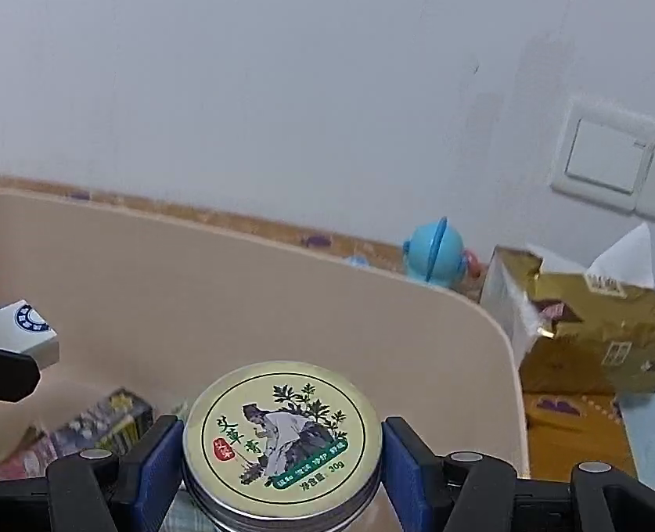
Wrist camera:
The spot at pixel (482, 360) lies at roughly 0.23 m from the camera.
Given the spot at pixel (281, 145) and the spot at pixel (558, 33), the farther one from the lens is the spot at pixel (281, 145).
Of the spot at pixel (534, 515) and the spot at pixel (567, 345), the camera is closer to the spot at pixel (534, 515).
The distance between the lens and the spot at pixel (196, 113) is 0.54 m.
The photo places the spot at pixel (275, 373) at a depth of 0.15 m.
